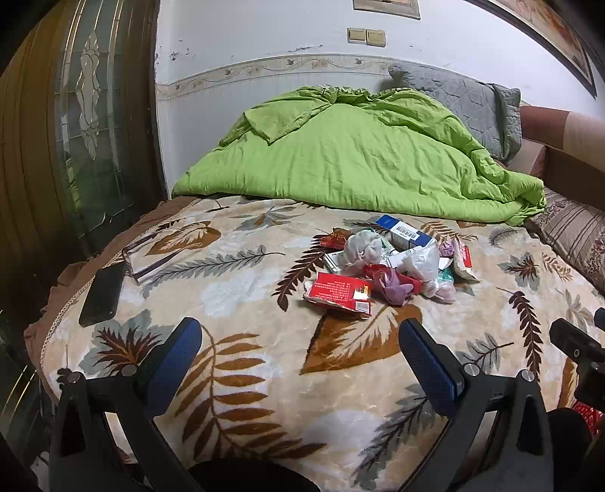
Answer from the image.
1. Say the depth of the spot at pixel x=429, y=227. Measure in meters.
0.508 m
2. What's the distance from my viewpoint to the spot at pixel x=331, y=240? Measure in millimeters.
402 mm
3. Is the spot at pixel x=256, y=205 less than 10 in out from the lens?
no
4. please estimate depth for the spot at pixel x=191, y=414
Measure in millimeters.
155 mm
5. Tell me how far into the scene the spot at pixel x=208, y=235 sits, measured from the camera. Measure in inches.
18.0 in
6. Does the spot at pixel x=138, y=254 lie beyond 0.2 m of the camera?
yes
